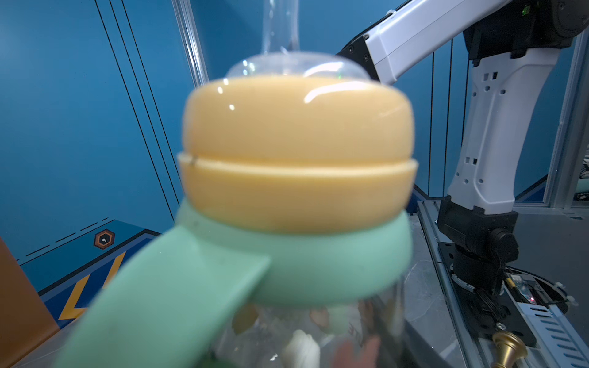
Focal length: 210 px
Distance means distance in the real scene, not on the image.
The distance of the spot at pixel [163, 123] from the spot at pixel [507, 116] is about 80.5 cm.
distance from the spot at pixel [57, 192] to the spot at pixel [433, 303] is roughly 77.9 cm
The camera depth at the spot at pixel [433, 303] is 34.5 cm.
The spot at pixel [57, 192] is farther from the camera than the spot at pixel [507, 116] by 20.6 cm.
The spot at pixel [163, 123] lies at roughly 67.5 cm from the camera.
